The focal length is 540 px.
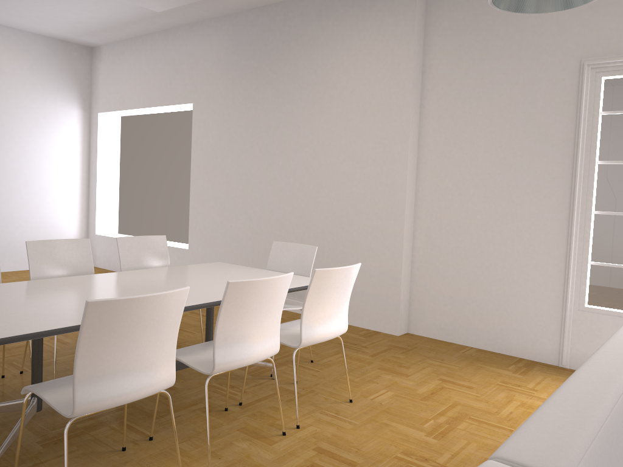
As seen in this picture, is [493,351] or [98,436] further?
[493,351]

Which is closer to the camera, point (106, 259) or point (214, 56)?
point (214, 56)

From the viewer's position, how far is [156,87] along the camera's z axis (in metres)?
7.58

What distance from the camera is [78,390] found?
2066 millimetres

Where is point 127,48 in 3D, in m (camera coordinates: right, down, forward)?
(-2.73, -2.57, 8.01)

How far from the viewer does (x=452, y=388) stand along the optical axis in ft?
12.7

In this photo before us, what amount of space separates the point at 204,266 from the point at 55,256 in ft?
3.59

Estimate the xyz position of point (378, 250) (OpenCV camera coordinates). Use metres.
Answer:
(0.67, 0.28, 5.36)

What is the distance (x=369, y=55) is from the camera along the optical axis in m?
5.40

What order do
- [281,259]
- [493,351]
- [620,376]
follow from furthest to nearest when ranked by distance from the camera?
[493,351], [281,259], [620,376]

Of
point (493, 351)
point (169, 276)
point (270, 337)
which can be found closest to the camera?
point (270, 337)

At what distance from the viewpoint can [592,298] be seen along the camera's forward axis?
4386 millimetres

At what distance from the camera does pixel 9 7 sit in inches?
267

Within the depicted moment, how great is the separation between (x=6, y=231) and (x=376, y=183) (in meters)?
5.64

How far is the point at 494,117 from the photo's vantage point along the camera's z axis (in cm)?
481

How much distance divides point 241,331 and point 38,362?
3.70 ft

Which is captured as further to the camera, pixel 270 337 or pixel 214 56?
pixel 214 56

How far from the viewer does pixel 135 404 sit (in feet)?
10.9

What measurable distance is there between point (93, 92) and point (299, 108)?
171 inches

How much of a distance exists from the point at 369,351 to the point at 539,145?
7.48ft

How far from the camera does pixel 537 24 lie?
4568 mm

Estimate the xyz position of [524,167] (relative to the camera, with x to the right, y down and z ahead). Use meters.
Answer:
(1.84, -0.47, 4.66)

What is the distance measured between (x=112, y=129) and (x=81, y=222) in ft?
5.20
